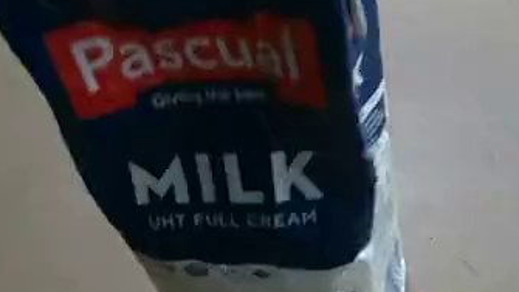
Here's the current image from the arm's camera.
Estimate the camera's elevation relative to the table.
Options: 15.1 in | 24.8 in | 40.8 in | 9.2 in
9.2 in
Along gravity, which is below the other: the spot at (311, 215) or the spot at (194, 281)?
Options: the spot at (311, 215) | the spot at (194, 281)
the spot at (194, 281)
